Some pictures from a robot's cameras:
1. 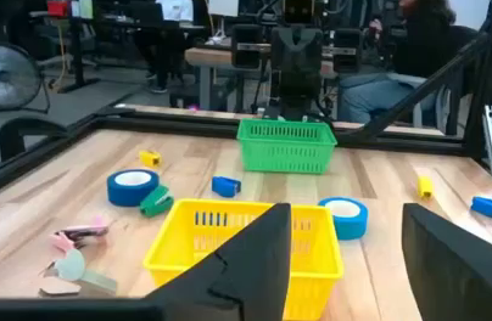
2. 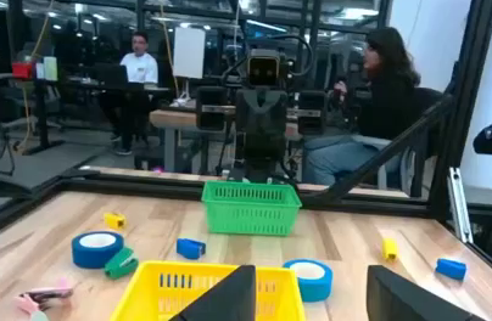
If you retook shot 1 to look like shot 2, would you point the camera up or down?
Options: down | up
up
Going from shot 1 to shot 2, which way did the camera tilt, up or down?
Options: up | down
up
